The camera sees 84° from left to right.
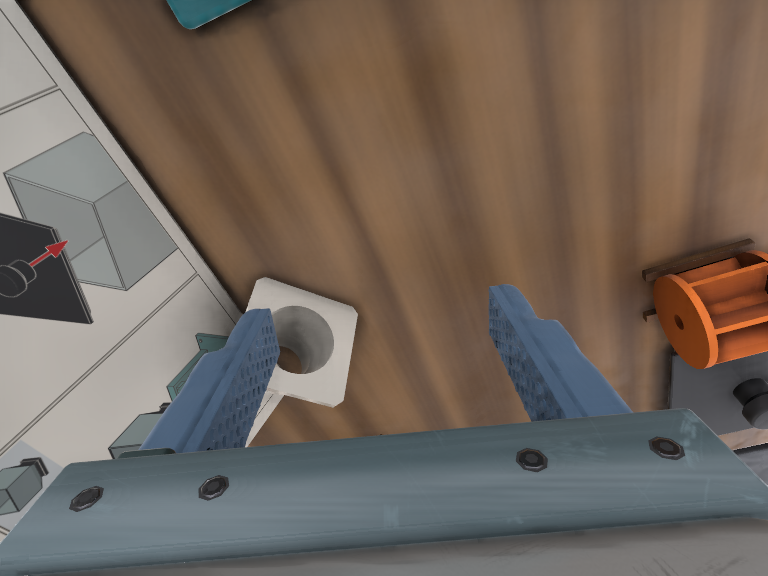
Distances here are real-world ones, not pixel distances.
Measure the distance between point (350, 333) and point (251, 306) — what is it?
0.195ft

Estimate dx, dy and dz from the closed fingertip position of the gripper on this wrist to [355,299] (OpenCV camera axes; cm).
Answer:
(-1.7, -0.5, 10.4)

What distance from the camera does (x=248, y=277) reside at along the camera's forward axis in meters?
0.25

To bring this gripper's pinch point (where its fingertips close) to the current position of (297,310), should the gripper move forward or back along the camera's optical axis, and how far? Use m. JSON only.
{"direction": "forward", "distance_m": 0.094}

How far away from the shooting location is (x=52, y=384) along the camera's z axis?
18.3 centimetres

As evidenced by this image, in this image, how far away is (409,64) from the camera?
18.8 centimetres

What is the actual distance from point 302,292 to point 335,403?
0.227 feet

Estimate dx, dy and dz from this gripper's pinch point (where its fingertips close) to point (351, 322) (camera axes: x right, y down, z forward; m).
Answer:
(-0.019, 0.009, 0.100)

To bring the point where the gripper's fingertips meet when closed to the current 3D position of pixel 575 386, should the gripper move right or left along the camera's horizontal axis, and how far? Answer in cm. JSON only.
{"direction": "right", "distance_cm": 4.6}

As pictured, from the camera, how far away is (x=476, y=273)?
0.26 meters

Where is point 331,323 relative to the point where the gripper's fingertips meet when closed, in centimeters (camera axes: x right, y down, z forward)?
(-3.0, 0.9, 9.3)

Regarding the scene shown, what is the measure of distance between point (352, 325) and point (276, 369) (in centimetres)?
5.5

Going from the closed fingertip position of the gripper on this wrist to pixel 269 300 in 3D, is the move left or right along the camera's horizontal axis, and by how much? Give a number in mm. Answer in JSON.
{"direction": "left", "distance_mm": 65}

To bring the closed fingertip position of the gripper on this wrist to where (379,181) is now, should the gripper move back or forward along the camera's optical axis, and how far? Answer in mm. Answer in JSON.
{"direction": "forward", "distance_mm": 57}

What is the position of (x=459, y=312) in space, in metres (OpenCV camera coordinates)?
(0.049, 0.016, 0.277)

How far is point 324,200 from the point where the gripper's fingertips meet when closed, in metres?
0.09

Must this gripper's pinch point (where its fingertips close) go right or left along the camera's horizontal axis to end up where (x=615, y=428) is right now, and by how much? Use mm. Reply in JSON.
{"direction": "right", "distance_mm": 39}

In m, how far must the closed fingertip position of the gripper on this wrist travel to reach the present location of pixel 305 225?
0.09

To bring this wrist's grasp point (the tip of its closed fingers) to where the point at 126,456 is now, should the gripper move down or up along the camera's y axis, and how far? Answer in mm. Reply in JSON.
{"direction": "down", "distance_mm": 23}

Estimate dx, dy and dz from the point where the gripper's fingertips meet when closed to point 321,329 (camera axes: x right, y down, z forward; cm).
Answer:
(-3.7, 1.3, 9.8)
